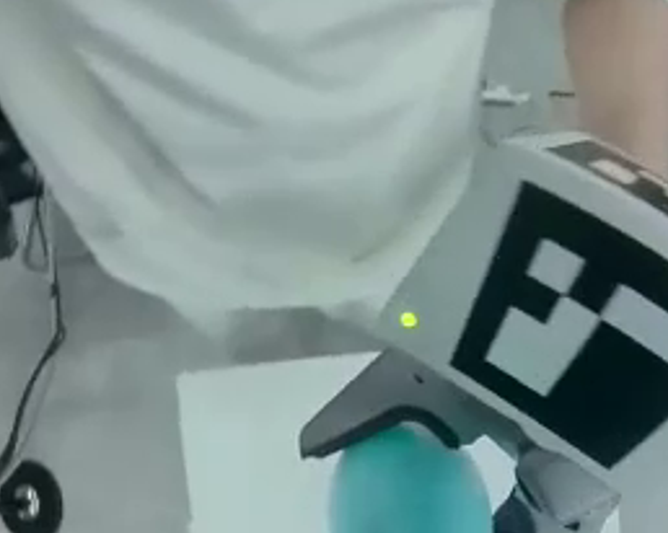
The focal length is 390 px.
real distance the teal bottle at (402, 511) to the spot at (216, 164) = 22.7 cm
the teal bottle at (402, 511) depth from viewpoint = 12.0 cm
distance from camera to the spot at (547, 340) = 7.5 cm
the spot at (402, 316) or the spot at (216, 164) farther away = The spot at (216, 164)
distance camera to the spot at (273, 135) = 24.6 cm
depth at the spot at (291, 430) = 49.6 cm
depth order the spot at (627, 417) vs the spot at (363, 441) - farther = The spot at (363, 441)
